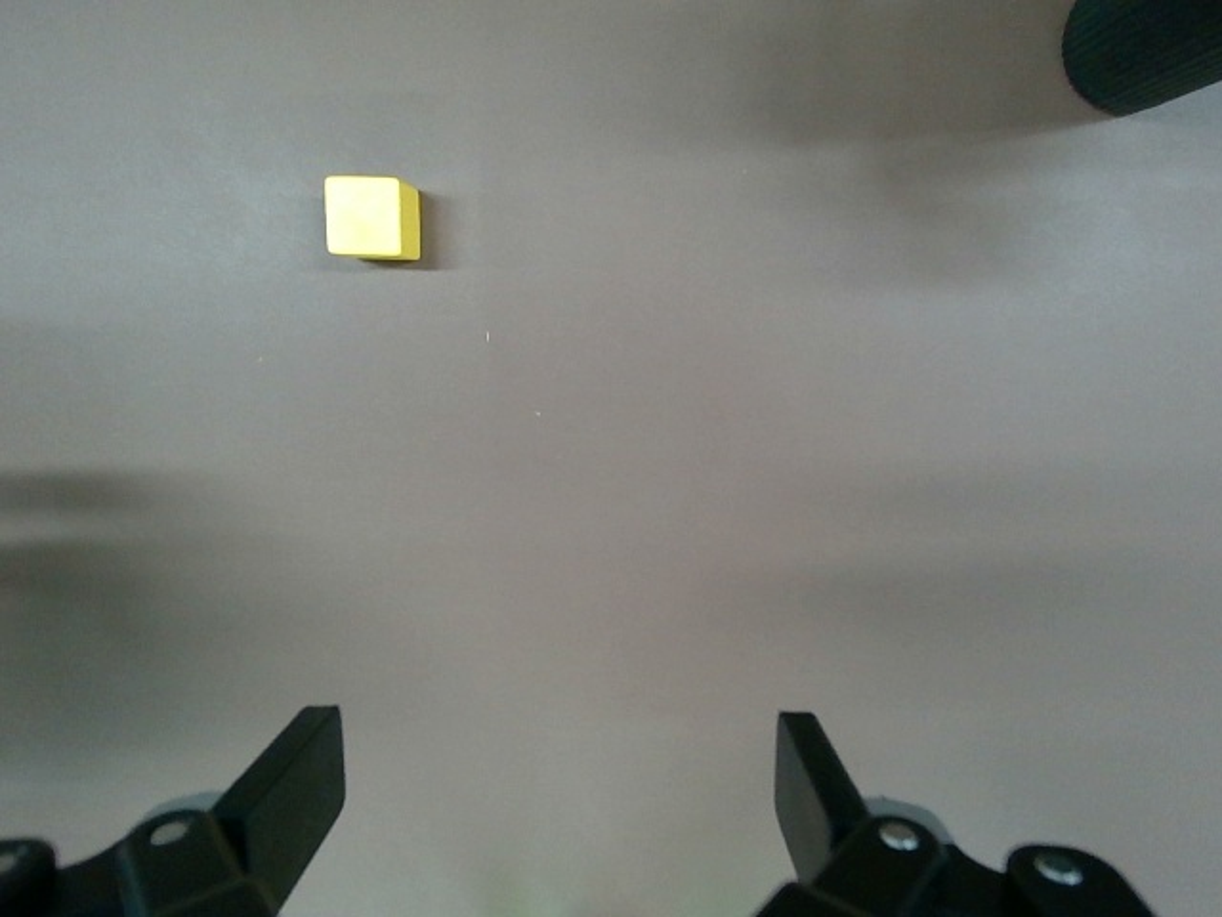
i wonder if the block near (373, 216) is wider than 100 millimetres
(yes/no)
No.
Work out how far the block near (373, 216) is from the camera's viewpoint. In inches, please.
About 19.1 inches.
